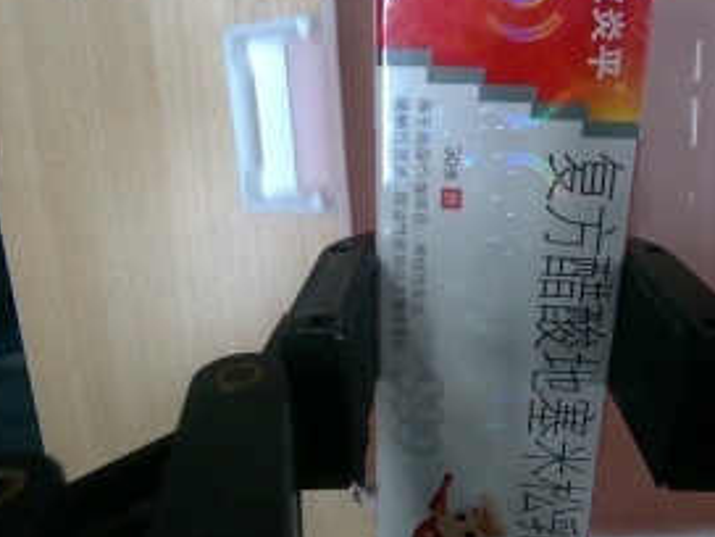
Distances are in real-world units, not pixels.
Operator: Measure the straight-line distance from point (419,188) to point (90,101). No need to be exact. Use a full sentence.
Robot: The vector from point (419,188) to point (90,101) has a length of 22 centimetres.
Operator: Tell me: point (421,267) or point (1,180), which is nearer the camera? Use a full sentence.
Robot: Of point (421,267) and point (1,180), the camera is closer to point (421,267).
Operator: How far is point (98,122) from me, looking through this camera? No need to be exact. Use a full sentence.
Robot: Seen from the camera, point (98,122) lies at a depth of 26 centimetres.
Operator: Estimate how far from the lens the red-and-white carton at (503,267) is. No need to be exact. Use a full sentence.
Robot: In camera coordinates, the red-and-white carton at (503,267) has a depth of 9 centimetres.
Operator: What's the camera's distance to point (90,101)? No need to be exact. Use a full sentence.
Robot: Point (90,101) lies at roughly 26 centimetres from the camera.
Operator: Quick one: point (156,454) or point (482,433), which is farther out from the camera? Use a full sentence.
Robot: Checking point (482,433) against point (156,454), the farther from the camera turns out to be point (482,433).
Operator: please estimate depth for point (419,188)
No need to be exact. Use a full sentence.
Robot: The depth of point (419,188) is 9 centimetres.
